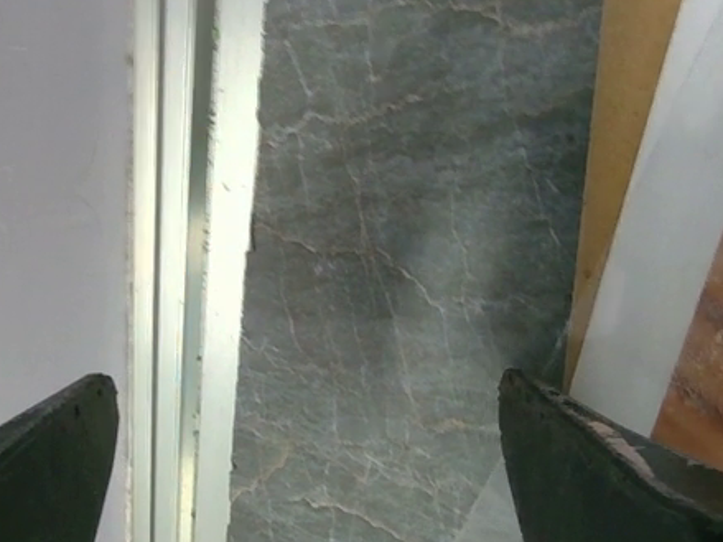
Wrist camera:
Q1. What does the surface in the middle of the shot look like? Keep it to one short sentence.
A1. It's a dark grey, stone-like surface with pale veins running through it.

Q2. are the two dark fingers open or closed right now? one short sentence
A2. The fingers are open, with a wide gap between them.

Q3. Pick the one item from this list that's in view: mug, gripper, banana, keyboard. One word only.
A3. Gripper

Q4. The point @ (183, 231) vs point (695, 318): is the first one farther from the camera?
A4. Yes.

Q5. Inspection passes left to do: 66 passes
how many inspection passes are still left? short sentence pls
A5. There are 66 inspection passes left.

